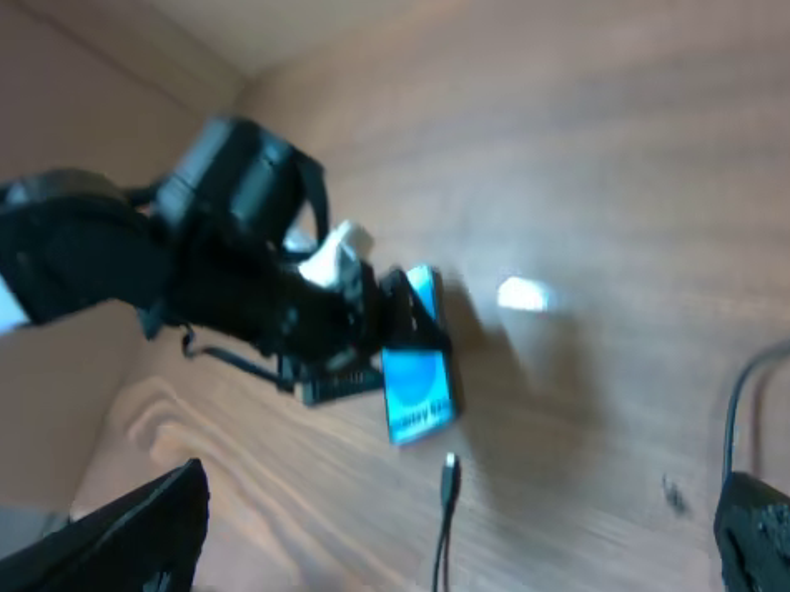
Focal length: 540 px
- distance camera to the phone at (416, 394): 0.427 meters
- L/R of the phone at (416, 394) w.r.t. gripper: left
